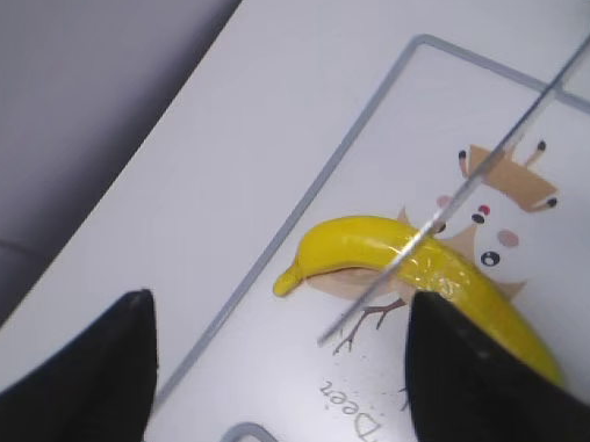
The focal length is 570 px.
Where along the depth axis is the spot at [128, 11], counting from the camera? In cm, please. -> Looks like 40.8 centimeters.
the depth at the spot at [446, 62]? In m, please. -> 0.398 meters from the camera.
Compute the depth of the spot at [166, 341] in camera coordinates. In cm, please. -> It's 40.6 centimeters away.
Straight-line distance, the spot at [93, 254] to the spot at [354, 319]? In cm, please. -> Best guess: 20.7 centimeters.
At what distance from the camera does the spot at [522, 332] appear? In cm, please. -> It's about 34.0 centimeters away.
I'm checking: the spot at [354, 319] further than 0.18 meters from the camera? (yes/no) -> yes
